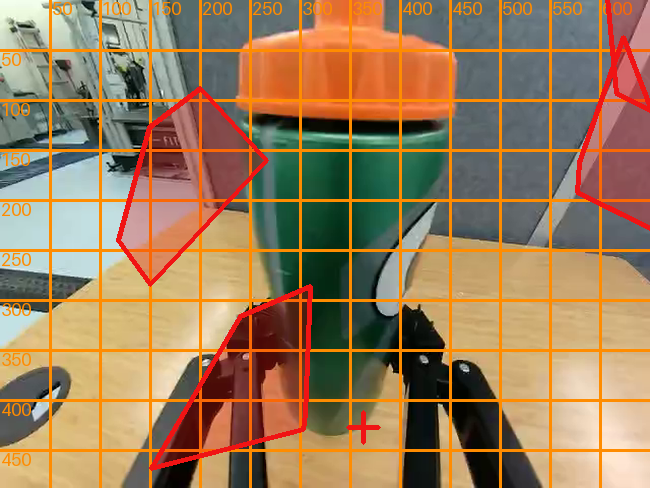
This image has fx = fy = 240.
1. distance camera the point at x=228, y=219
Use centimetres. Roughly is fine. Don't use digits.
sixty-two centimetres
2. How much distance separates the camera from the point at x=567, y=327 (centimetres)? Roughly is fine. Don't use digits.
thirty-seven centimetres
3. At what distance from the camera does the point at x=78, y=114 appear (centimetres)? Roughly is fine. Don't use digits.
four hundred eighty-seven centimetres
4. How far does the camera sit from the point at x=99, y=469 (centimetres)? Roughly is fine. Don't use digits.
twenty-two centimetres
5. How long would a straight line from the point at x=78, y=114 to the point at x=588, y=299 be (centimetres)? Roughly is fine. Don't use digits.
seven hundred eighty-seven centimetres
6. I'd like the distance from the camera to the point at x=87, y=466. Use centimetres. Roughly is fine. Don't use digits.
twenty-two centimetres
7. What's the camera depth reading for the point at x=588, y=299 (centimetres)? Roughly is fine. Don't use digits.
forty-two centimetres
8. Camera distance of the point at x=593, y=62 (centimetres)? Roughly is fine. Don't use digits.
thirty-eight centimetres
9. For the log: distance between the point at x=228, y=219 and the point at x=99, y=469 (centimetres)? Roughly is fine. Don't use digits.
fifty centimetres
